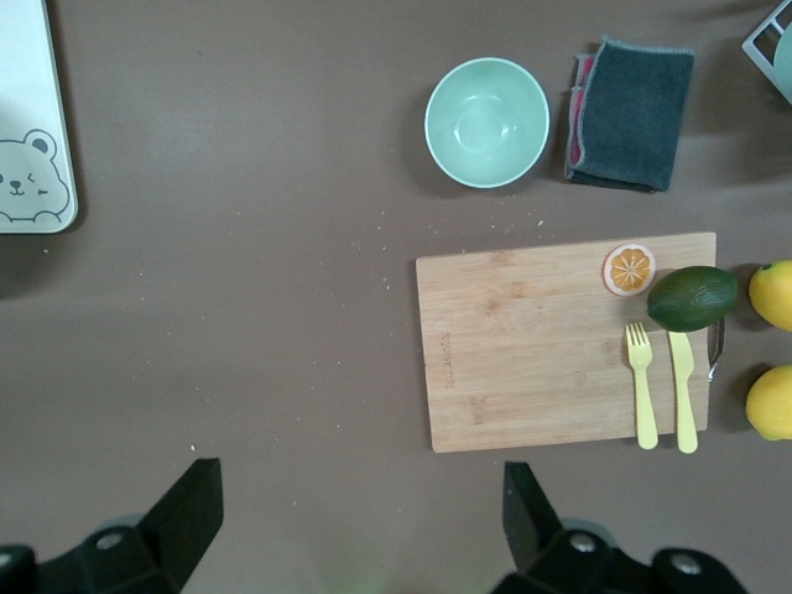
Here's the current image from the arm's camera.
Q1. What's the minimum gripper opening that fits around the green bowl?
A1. ~12 cm

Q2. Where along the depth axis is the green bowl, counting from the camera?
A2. ~49 cm

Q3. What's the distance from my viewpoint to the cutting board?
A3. ~55 cm

